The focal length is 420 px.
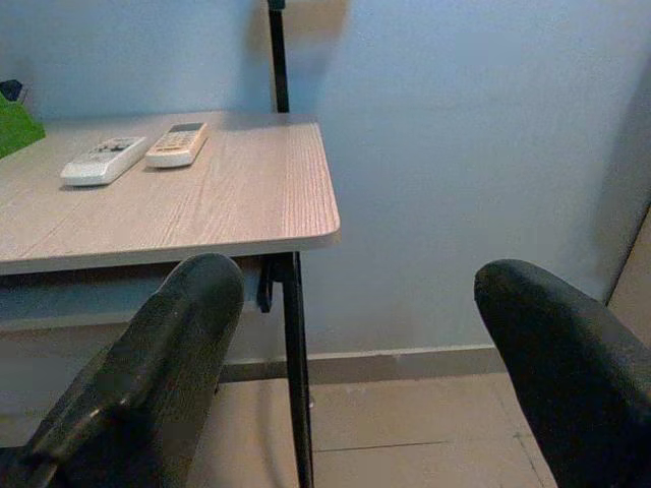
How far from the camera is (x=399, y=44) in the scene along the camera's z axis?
25.90 inches

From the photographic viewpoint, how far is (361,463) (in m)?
0.897

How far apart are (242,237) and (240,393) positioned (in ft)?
2.644

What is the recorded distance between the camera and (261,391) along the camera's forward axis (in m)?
1.018

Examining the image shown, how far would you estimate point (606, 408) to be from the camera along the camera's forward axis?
0.061 metres

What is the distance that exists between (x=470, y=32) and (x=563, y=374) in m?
0.713

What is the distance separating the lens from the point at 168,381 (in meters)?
0.063

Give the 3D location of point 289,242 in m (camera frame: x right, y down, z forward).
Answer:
(-0.030, -0.003, 0.317)

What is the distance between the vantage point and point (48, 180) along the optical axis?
0.439 m

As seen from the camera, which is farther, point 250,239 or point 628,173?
point 628,173

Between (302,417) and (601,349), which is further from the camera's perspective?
(302,417)

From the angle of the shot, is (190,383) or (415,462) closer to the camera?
(190,383)

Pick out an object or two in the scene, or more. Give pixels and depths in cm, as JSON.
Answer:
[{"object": "remote controls", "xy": [101, 160], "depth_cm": 42.6}]

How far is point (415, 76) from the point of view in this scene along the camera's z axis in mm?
687

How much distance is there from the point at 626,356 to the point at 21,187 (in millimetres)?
517

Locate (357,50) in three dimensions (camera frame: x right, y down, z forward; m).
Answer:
(0.045, -0.310, 0.657)

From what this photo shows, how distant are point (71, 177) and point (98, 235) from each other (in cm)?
11.9

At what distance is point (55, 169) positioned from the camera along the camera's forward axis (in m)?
0.471
